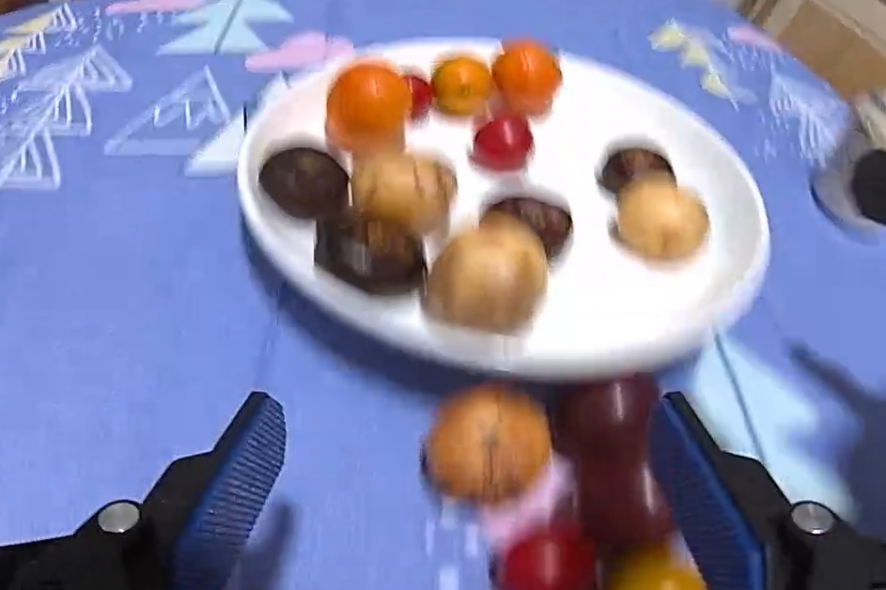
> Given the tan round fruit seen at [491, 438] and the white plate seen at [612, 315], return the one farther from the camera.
white plate
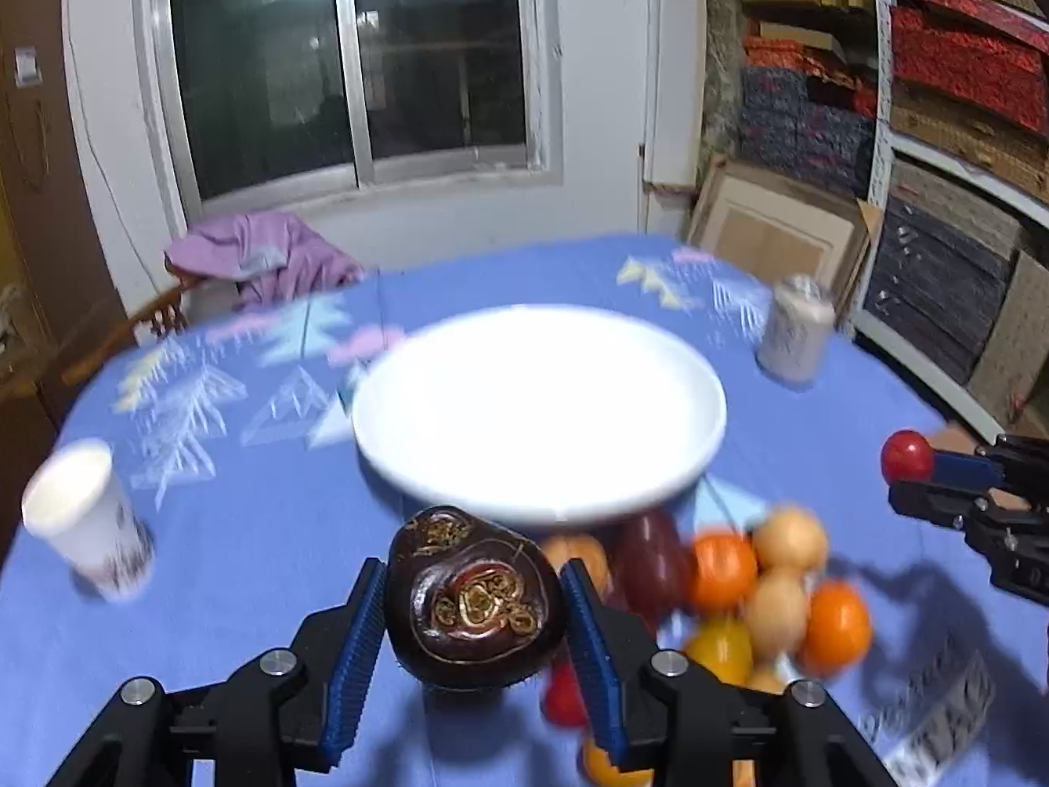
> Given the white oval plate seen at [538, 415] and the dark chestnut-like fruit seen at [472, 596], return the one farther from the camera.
white oval plate
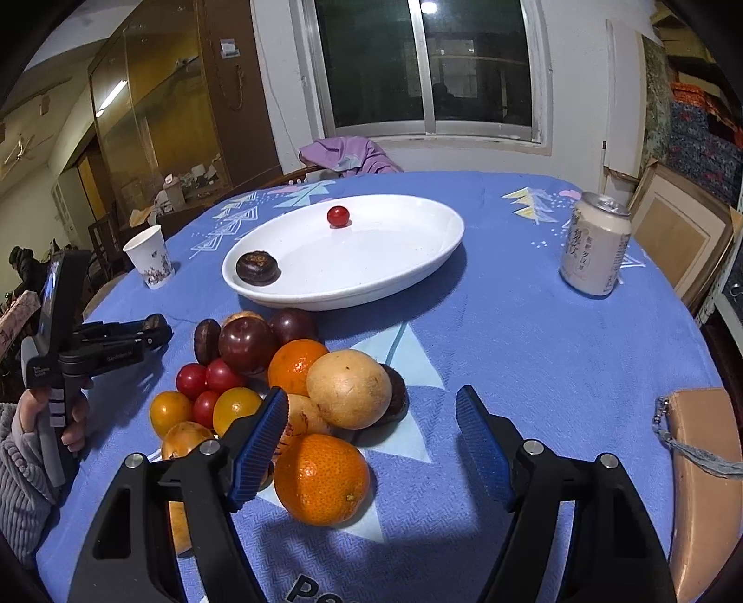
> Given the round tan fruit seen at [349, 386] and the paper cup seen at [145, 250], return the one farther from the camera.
paper cup
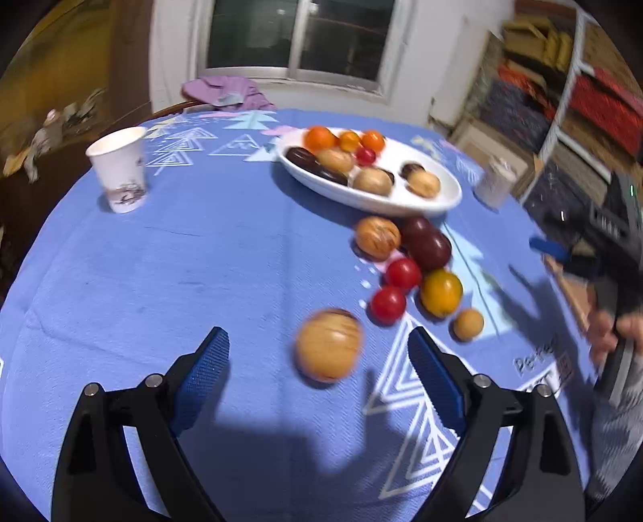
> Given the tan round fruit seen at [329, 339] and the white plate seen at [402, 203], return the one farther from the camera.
white plate
